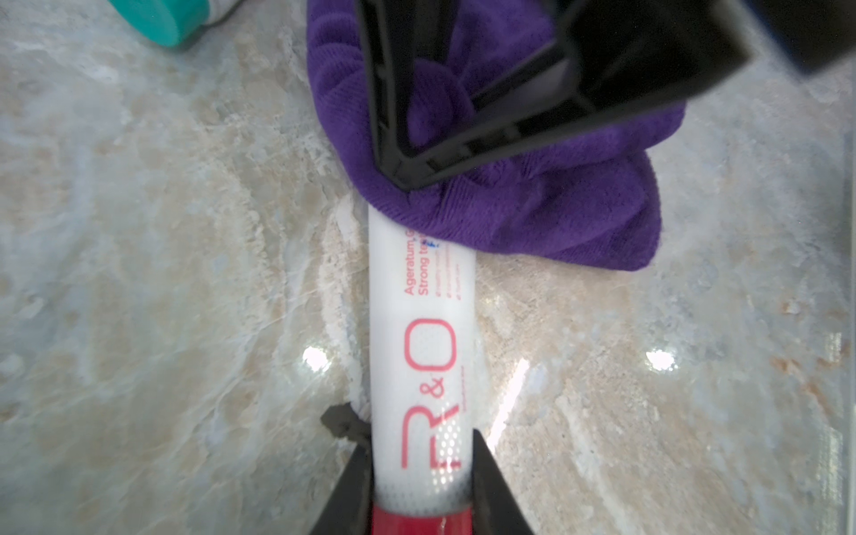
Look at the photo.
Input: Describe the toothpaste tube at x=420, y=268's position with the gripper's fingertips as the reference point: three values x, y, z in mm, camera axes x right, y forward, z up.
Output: (-1, -5, 50)
